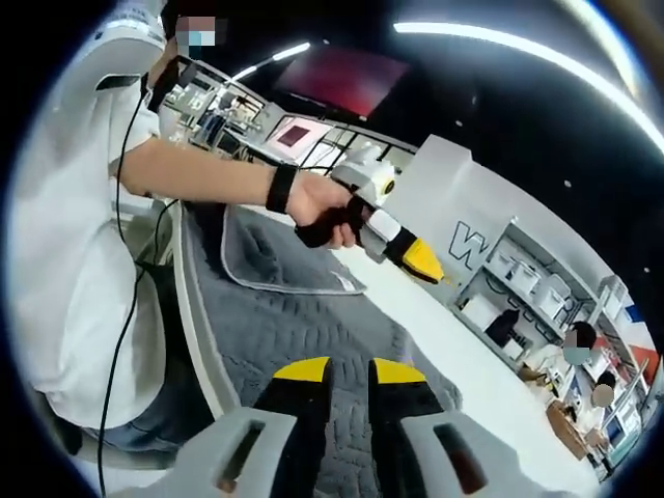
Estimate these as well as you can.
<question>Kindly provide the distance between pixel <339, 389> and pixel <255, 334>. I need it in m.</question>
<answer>about 0.086 metres</answer>
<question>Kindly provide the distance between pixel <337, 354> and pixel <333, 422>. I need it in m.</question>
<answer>about 0.088 metres</answer>
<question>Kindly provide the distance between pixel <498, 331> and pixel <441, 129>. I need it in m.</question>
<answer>about 2.897 metres</answer>
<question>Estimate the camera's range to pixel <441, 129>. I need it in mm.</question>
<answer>about 2666 millimetres</answer>
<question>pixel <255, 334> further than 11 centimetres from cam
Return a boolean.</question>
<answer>true</answer>
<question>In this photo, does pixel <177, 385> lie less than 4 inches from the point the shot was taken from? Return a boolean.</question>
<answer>false</answer>
